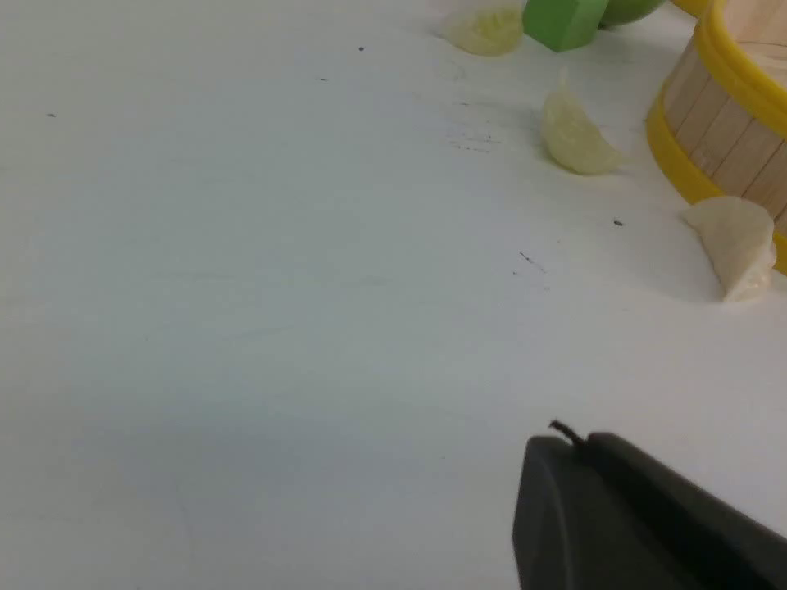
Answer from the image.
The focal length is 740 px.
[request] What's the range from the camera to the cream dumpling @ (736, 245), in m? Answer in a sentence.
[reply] From where the picture was taken, the cream dumpling @ (736, 245) is about 0.330 m away.
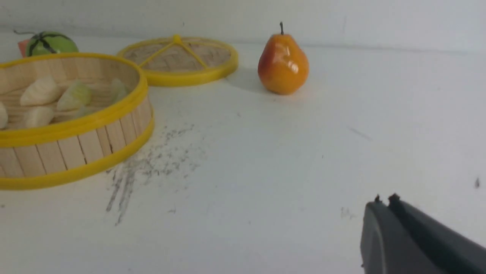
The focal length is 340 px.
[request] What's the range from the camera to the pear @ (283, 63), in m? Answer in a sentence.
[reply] From where the picture was taken, the pear @ (283, 63) is about 0.484 m away.
